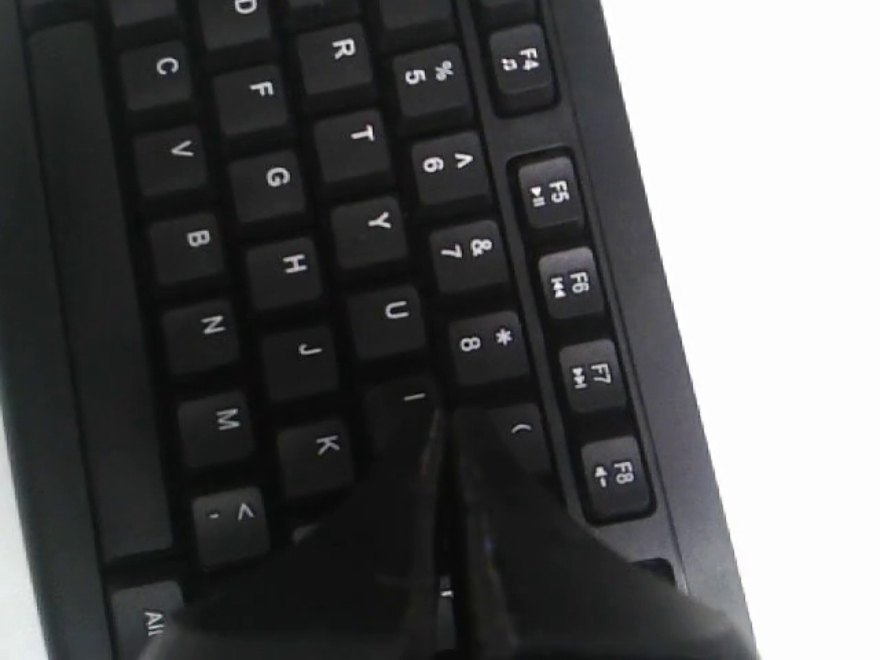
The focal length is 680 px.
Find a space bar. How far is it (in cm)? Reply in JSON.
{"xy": [105, 333], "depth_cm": 14.1}
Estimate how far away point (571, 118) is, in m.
0.142
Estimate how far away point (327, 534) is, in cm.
7.4
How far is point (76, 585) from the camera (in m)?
0.139
